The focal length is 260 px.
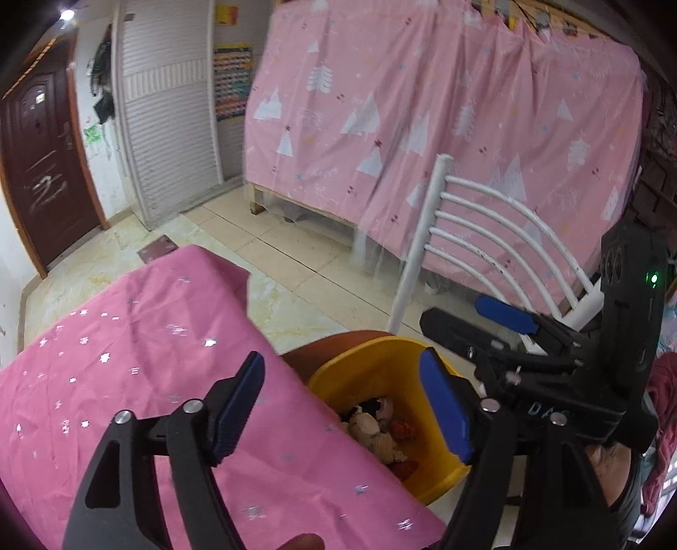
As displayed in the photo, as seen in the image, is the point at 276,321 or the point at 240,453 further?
the point at 276,321

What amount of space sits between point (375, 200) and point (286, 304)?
0.648 meters

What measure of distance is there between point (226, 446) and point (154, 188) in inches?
82.39

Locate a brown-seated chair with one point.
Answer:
(334,345)

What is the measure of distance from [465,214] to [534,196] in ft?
1.099

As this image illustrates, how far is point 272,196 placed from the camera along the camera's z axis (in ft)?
5.360

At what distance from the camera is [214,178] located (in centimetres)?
188.1

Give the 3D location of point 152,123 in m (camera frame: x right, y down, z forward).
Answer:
(-1.283, -1.129, 1.160)

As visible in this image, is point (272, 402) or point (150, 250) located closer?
point (272, 402)

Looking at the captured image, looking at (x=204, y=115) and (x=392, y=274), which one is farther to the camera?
(x=204, y=115)

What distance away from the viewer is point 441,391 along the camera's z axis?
0.089m

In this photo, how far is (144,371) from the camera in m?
0.180

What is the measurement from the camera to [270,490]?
13.4 cm

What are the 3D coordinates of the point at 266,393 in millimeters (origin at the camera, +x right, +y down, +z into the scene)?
(-58, 82, 187)

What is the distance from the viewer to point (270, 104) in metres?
1.189

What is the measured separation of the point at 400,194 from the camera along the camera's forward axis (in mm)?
1069

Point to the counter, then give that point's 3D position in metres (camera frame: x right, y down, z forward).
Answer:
[139,376], at (-0.183, 0.080, 0.175)

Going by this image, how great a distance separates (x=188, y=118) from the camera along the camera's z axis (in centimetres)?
136.4

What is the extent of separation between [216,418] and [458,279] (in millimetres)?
1158
